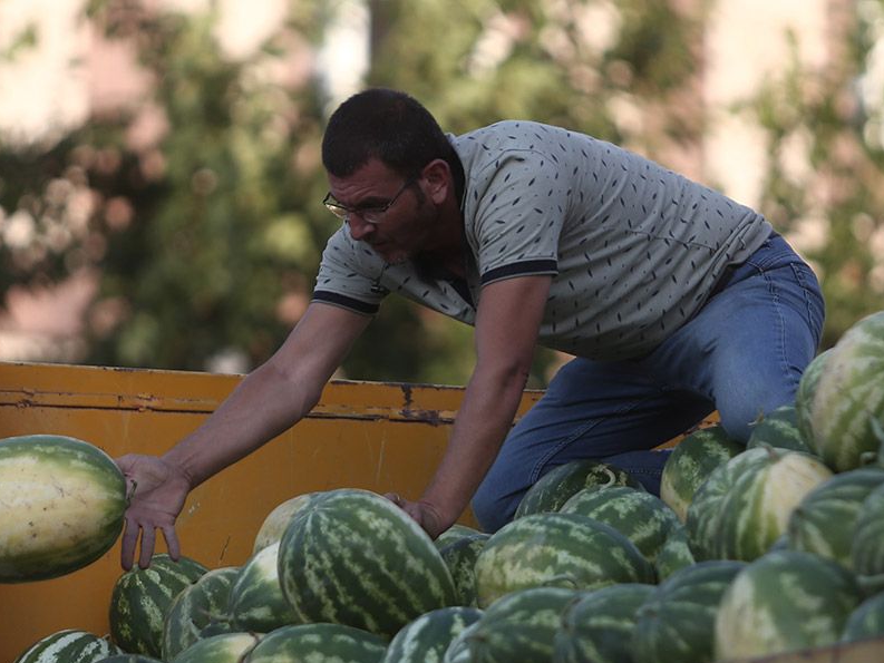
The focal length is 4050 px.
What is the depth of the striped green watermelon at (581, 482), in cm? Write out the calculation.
Endpoints: (515, 518), (637, 482)
Actual span ≈ 28.0 cm
Span in the image = √((637 - 515)² + (518 - 482)²) = 127 px
Depth = focal length · actual span / span in the image = 4050 · 28.0 / 127 = 892.9 cm
